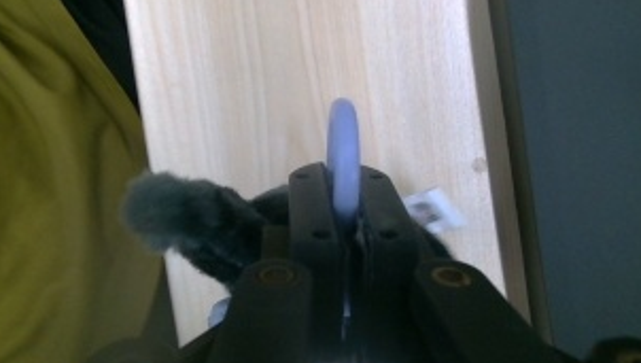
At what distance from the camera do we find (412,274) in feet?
0.242

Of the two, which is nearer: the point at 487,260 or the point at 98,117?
the point at 487,260

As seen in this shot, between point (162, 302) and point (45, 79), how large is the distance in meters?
0.157

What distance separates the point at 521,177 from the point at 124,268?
23.7 cm

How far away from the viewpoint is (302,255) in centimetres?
7.9

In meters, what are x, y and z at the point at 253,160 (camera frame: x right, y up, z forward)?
(-0.032, 0.010, 0.215)

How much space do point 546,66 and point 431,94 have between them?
0.153 feet

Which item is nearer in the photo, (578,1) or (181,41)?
(578,1)

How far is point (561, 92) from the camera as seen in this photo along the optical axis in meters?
0.194

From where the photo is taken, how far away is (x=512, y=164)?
20.2cm

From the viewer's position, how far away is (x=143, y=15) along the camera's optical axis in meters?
0.213

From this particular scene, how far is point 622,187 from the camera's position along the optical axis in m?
0.195

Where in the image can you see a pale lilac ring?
[344, 149]

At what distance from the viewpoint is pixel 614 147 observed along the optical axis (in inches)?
7.64

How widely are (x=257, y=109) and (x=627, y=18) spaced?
6.12 inches

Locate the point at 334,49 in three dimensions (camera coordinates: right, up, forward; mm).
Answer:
(6, 58, 204)

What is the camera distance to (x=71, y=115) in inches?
10.29

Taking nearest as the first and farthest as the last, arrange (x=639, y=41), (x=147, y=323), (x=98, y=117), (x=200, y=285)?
(x=639, y=41) → (x=200, y=285) → (x=98, y=117) → (x=147, y=323)
